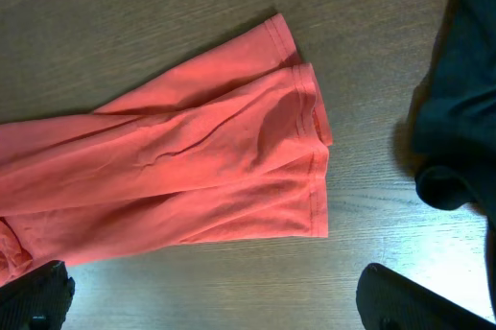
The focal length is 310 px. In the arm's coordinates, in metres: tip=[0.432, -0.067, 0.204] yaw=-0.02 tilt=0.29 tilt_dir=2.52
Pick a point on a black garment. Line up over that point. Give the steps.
Black garment: at (469, 123)
Where the gripper would land: (266, 152)
Error right in the image ~ 0.150 m
Error up in the image ~ 0.028 m
Image right, in the arm's axes = (cos(yaw), sin(yaw)) = (cos(-0.02), sin(-0.02)) = (1.000, -0.020)
Image up, in the arm's axes = (-sin(yaw), cos(yaw)) = (0.020, 1.000)
Move = error right * image right + error up * image up = 0.150 * (1.000, -0.020) + 0.028 * (0.020, 1.000) = (0.151, 0.025) m
New position = tip + move = (0.432, -0.067) + (0.151, 0.025) = (0.583, -0.042) m
Distance to move = sqrt(0.151**2 + 0.025**2) = 0.153 m
Lined up to begin with (within 0.02 m)? 0.153 >= 0.02, so no
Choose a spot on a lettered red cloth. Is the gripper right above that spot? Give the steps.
Lettered red cloth: at (190, 165)
Where the gripper would land: (266, 152)
Error right in the image ~ -0.069 m
Error up in the image ~ -0.017 m
Image right, in the arm's axes = (cos(yaw), sin(yaw)) = (cos(-0.02), sin(-0.02)) = (1.000, -0.020)
Image up, in the arm's axes = (-sin(yaw), cos(yaw)) = (0.020, 1.000)
Move = error right * image right + error up * image up = -0.069 * (1.000, -0.020) + (-0.017) * (0.020, 1.000) = (-0.069, -0.016) m
New position = tip + move = (0.432, -0.067) + (-0.069, -0.016) = (0.363, -0.083) m
Distance to move = sqrt((-0.069)**2 + (-0.016)**2) = 0.071 m
Lined up (within 0.02 m)? 0.071 >= 0.02, so no
